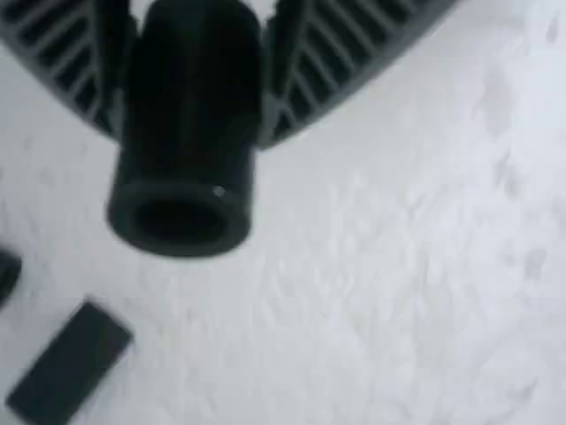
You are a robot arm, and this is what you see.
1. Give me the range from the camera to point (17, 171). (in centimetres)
Measured from the camera, point (17, 171) is 25.8cm away.
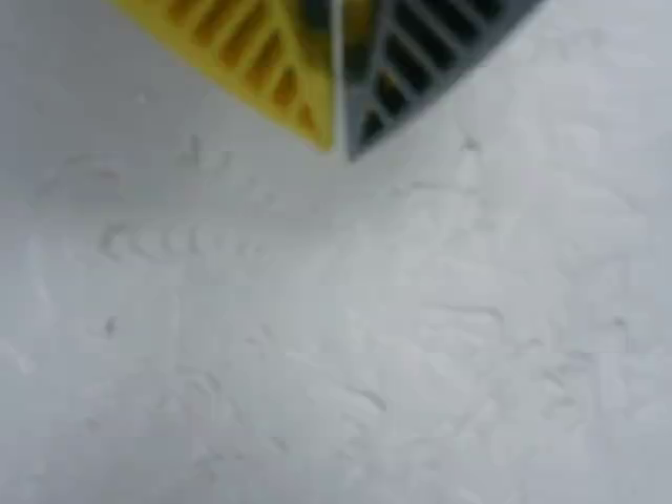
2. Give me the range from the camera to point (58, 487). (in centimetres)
Measured from the camera, point (58, 487) is 14.4cm away.
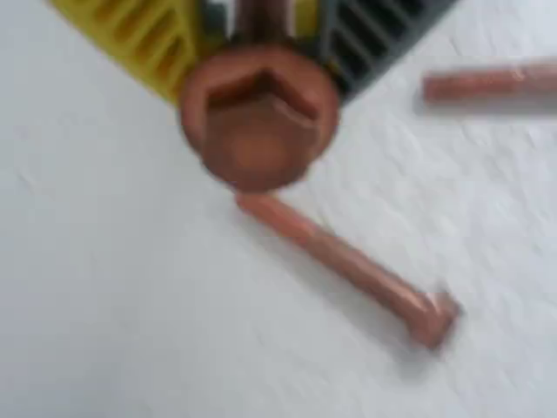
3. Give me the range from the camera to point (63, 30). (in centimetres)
Measured from the camera, point (63, 30) is 21.8cm away.
